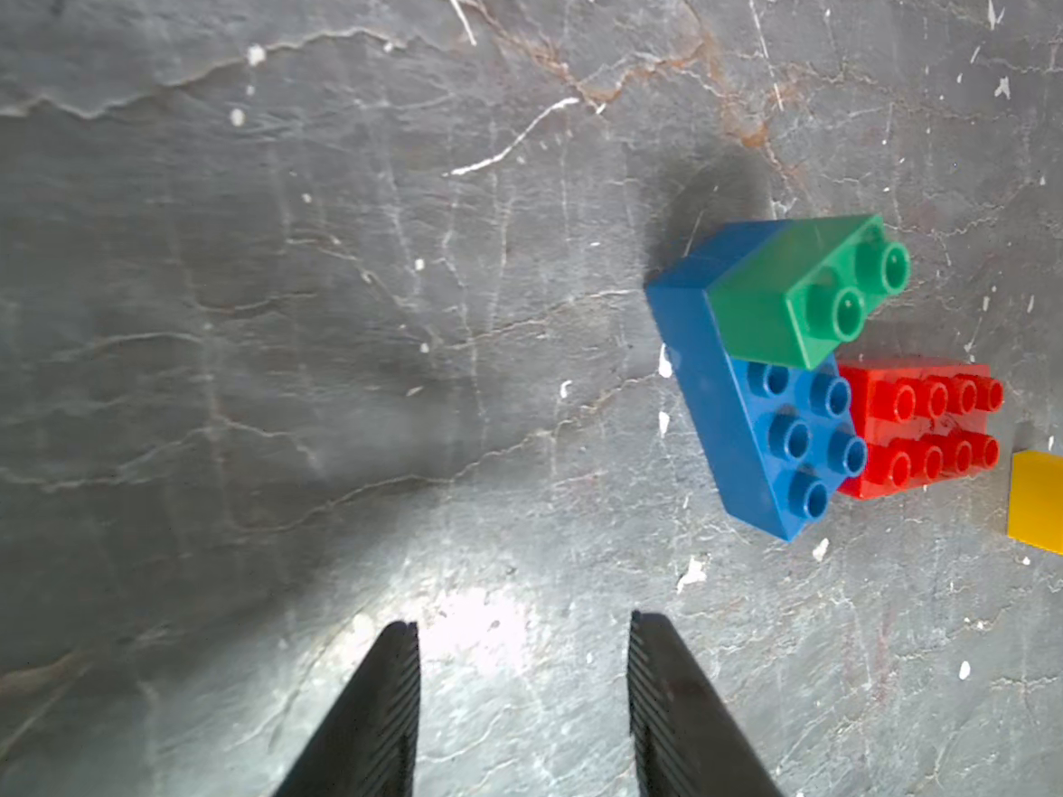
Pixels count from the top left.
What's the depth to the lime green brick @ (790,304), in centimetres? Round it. 11
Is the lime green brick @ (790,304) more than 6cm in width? No.
